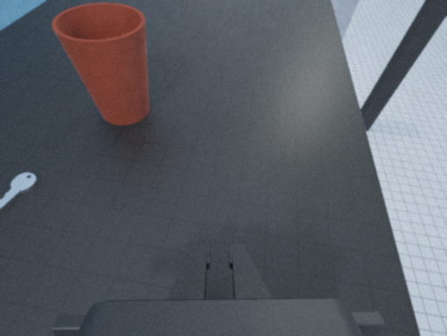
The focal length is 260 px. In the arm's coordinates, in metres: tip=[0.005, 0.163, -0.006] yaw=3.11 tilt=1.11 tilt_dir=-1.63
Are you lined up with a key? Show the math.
Key: pixel (19, 188)
Where the gripper would land if lowered vertically: (216, 271)
Gap right in the image: about -0.163 m
Gap up in the image: about 0.065 m
Image right, in the arm's axes = (cos(yaw), sin(yaw)) = (cos(3.11), sin(3.11)) = (-1.000, 0.032)
Image up, in the arm's axes = (-sin(yaw), cos(yaw)) = (-0.032, -1.000)
Move = gap right * image right + gap up * image up = -0.163 * (-1.000, 0.032) + 0.065 * (-0.032, -1.000) = (0.161, -0.070) m
Target = tip + move = (0.005, 0.163) + (0.161, -0.070) = (0.166, 0.093) m
Length of the move = sqrt(0.161^2 + (-0.070)^2) = 0.176 m
Lined up (within 0.02 m)? 0.176 >= 0.02, so no
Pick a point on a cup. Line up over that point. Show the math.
Cup: pixel (108, 59)
Where the gripper would land if lowered vertically: (216, 271)
Gap right in the image: about -0.090 m
Gap up in the image: about 0.141 m
Image right, in the arm's axes = (cos(yaw), sin(yaw)) = (cos(3.11), sin(3.11)) = (-1.000, 0.032)
Image up, in the arm's axes = (-sin(yaw), cos(yaw)) = (-0.032, -1.000)
Move = gap right * image right + gap up * image up = -0.090 * (-1.000, 0.032) + 0.141 * (-0.032, -1.000) = (0.085, -0.144) m
Target = tip + move = (0.005, 0.163) + (0.085, -0.144) = (0.090, 0.019) m
Length of the move = sqrt(0.085^2 + (-0.144)^2) = 0.167 m
Lined up to begin with (within 0.02 m)? 0.167 >= 0.02, so no
